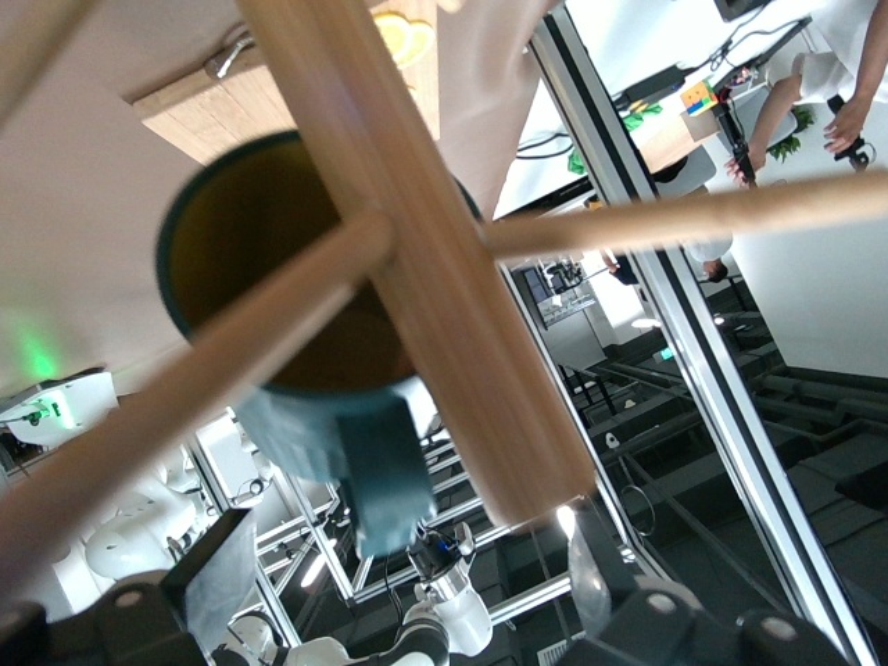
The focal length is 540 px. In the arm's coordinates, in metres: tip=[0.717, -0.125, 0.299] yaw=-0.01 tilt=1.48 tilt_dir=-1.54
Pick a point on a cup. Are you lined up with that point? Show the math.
Cup: pixel (264, 222)
Spot straight below the gripper: (273, 269)
Gap right in the image ≈ 0.005 m
Gap up in the image ≈ 0.008 m
Image right, in the arm's axes = (cos(yaw), sin(yaw)) = (cos(-0.01), sin(-0.01)) = (1.000, -0.010)
Image up, in the arm's axes = (-sin(yaw), cos(yaw)) = (0.010, 1.000)
Move = gap right × image right + gap up × image up = 0.005 × (1.000, -0.010) + 0.008 × (0.010, 1.000) = (0.005, 0.008) m
Target = tip + move = (0.717, -0.125) + (0.005, 0.008) = (0.722, -0.117) m
Length of the move = √(0.005² + 0.008²) = 0.009 m
Lined up (within 0.02 m)? 0.009 < 0.02, so yes
